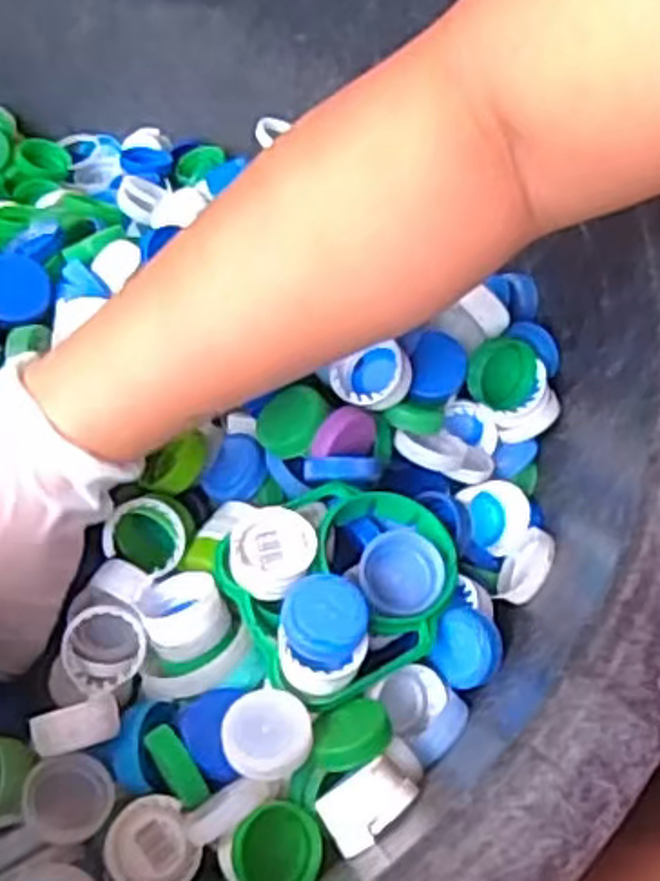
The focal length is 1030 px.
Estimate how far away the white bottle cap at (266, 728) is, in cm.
36.0
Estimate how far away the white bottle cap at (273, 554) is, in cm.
39.2
